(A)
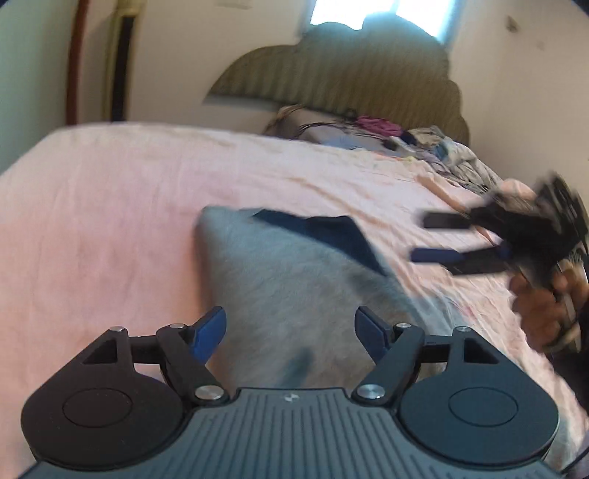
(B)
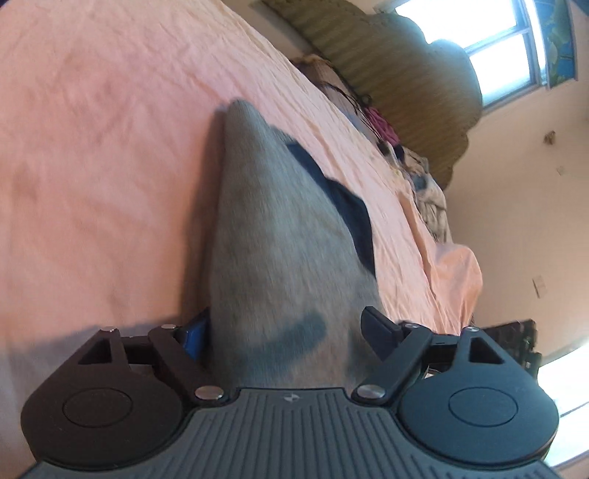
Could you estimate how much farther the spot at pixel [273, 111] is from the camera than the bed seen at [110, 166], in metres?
About 0.204 metres

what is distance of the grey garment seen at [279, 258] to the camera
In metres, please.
About 0.150 metres

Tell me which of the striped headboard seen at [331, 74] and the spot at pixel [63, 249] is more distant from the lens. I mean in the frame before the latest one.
The striped headboard seen at [331, 74]

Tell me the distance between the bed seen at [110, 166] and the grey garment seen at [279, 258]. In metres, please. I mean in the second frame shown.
About 0.111 metres

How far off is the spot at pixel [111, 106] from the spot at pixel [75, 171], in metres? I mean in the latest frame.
About 0.061 metres

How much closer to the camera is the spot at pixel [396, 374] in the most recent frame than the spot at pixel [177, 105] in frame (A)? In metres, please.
1.040 metres

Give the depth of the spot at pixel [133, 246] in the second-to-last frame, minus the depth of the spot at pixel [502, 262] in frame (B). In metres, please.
-1.420 metres

